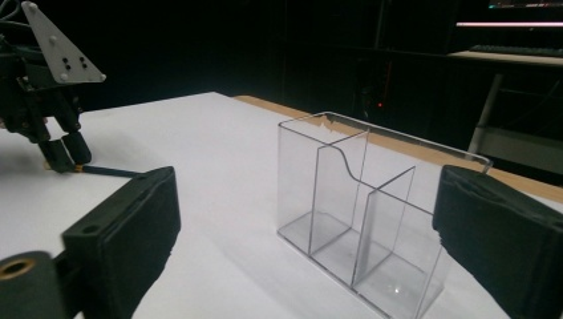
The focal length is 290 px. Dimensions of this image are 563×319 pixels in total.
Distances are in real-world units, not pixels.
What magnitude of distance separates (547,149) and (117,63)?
1858 millimetres

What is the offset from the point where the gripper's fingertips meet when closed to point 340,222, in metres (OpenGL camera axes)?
(0.031, -0.033, -0.079)

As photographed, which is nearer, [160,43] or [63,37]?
[63,37]

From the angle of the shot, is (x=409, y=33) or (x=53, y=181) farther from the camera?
(x=409, y=33)

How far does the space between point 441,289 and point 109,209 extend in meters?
0.208

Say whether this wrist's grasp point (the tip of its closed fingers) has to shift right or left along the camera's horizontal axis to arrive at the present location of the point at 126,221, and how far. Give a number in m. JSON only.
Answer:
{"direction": "left", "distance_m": 0.043}

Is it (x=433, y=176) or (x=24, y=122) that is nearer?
(x=433, y=176)

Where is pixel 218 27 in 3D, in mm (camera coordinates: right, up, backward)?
(-290, 623, -1343)

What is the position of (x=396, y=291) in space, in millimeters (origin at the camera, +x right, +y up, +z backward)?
(70, -79, -173)

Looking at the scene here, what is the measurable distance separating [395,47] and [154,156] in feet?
6.186

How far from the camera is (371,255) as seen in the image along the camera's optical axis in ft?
0.587

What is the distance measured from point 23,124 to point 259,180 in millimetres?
256

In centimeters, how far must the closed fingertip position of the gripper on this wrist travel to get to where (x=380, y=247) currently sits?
8.9

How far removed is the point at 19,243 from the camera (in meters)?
0.233

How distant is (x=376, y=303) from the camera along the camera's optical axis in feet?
0.623

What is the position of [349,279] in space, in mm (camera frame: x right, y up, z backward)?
(49, -84, -203)

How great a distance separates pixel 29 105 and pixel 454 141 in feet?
6.538

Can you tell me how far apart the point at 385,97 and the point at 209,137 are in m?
1.840

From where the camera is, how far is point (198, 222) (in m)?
0.265

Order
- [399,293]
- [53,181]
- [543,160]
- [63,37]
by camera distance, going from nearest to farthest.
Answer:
[399,293]
[63,37]
[53,181]
[543,160]

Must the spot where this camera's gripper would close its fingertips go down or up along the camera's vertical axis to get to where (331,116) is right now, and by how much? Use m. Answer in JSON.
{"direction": "up", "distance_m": 0.045}

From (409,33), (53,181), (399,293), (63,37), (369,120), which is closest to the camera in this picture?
(399,293)

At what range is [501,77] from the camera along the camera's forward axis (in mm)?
1277

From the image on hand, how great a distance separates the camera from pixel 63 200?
289 millimetres

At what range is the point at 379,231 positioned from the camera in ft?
0.552

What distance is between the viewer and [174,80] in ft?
4.151

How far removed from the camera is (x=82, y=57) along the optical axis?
0.988 feet
